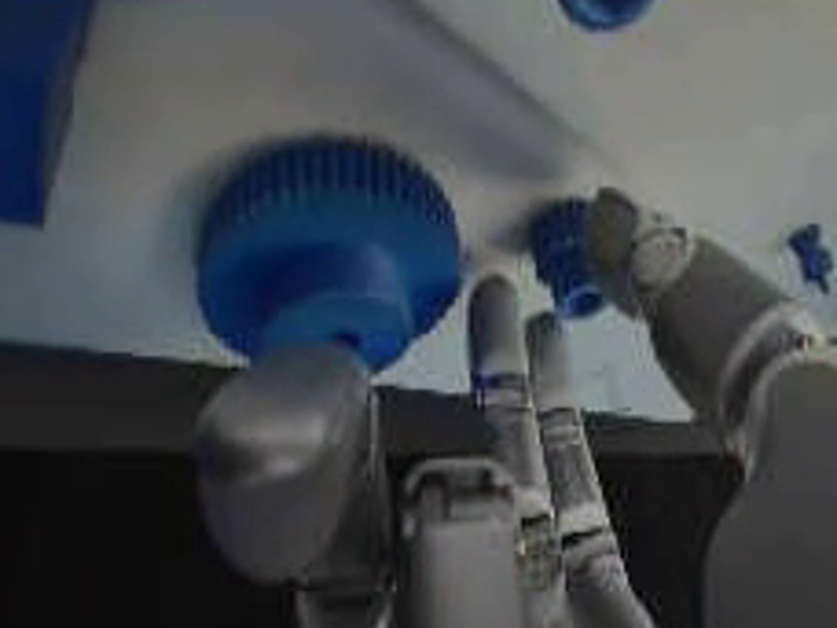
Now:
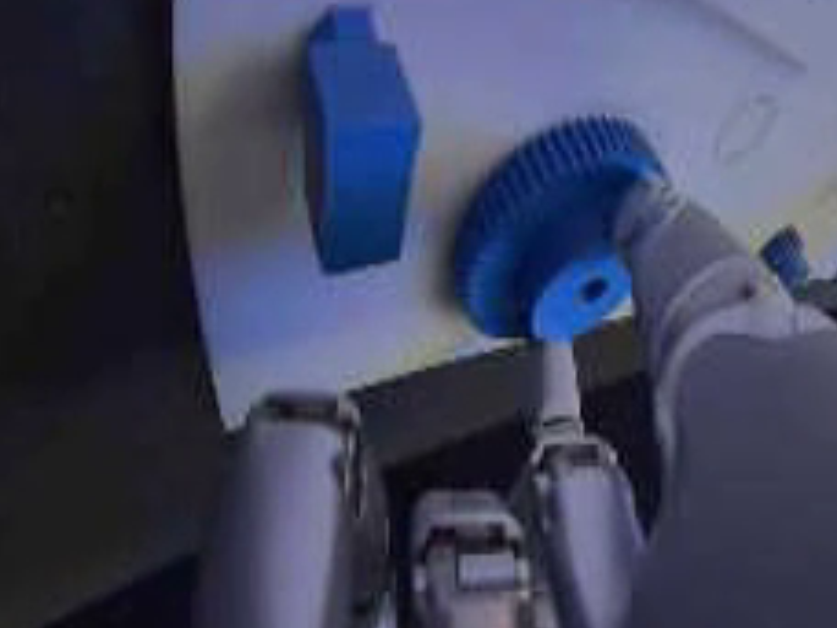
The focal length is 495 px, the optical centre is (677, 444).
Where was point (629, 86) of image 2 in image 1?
[402, 125]
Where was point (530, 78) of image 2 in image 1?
[280, 75]
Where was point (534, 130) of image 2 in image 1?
[285, 137]
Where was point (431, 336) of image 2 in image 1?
[177, 325]
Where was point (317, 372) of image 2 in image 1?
[55, 312]
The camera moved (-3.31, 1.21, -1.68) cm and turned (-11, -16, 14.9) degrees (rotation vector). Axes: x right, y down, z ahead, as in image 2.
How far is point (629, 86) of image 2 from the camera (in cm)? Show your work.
In image 1: (402, 125)
Lens distortion: too large to triangulate
Estimated depth ≈ 10.1 cm
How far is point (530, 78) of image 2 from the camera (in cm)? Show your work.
In image 1: (280, 75)
Lens distortion: too large to triangulate
Estimated depth ≈ 8.5 cm
